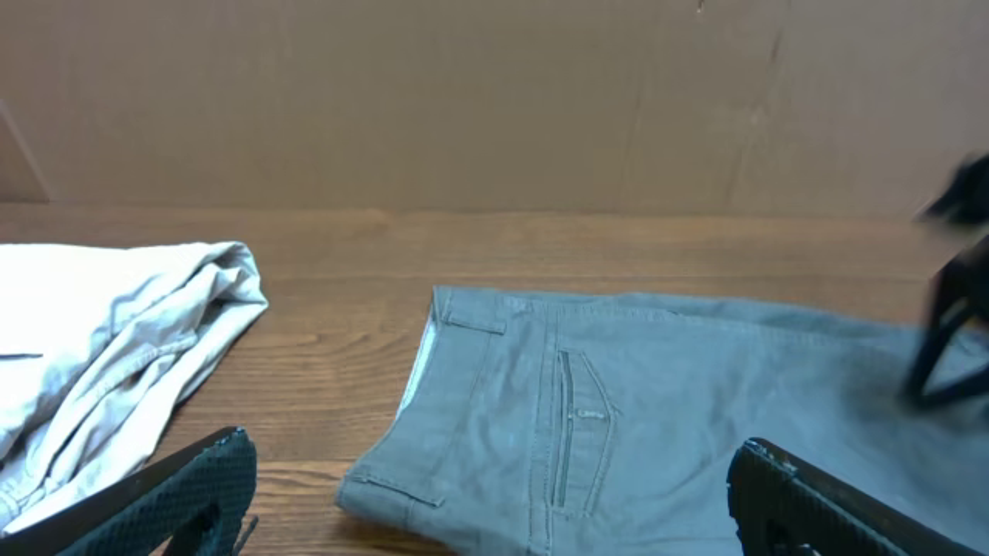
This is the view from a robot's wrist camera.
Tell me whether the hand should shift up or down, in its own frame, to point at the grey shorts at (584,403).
down
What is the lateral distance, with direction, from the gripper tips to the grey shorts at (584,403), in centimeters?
6.0 cm right
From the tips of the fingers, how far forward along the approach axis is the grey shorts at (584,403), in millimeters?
197 mm
